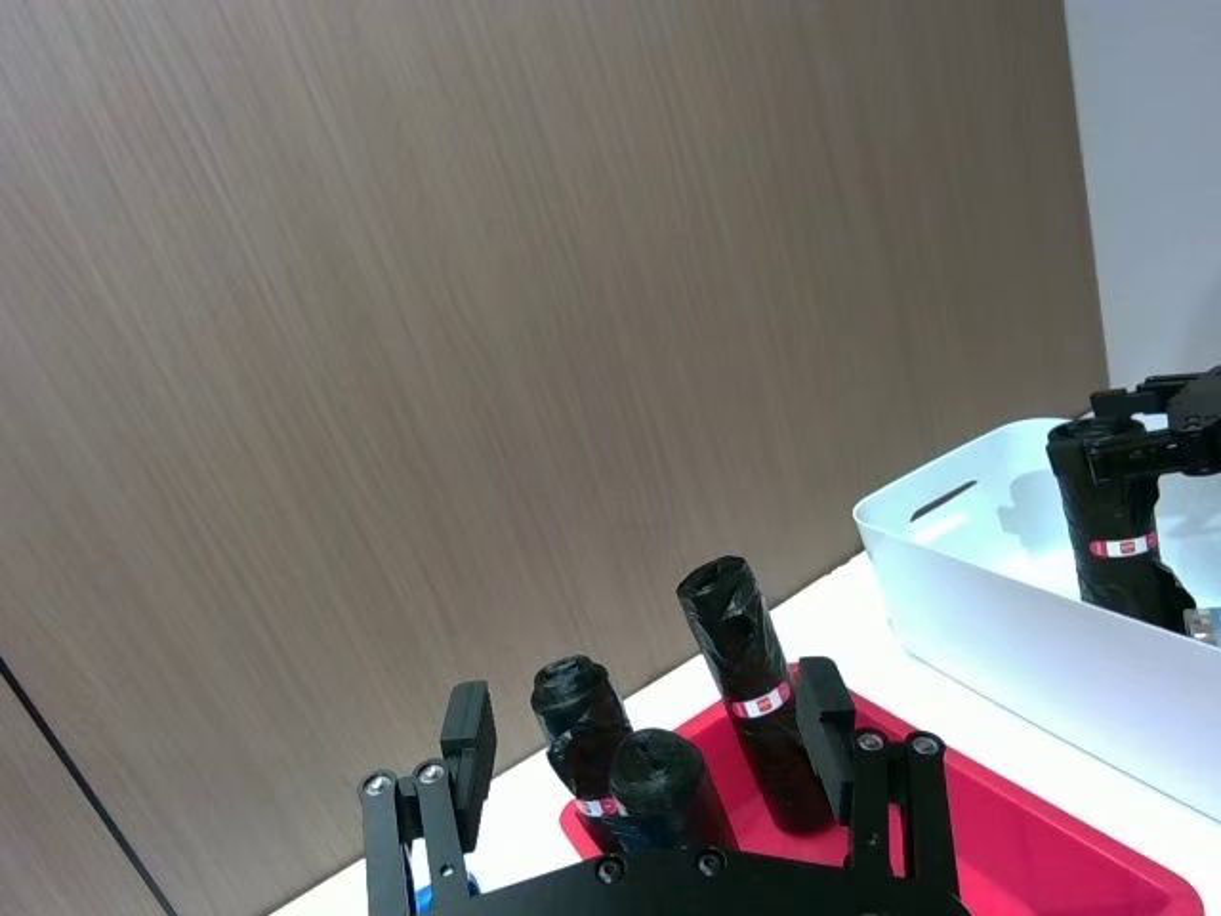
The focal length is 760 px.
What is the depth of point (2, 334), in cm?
41.4
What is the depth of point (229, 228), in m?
0.456
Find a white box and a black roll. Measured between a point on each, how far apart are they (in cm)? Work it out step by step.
White box: at (977, 577), depth ~ 43.7 cm
Black roll: at (718, 596), depth ~ 40.1 cm
Gap across the image ~ 15.7 cm
Depth gap = 43.7 - 40.1 = 3.6 cm
Distance = sqrt(gap across the image**2 + depth gap**2) = sqrt(15.7**2 + 3.6**2) = 16.1 cm
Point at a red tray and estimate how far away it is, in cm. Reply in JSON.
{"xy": [1033, 859], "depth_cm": 34.1}
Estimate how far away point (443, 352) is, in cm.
52.1
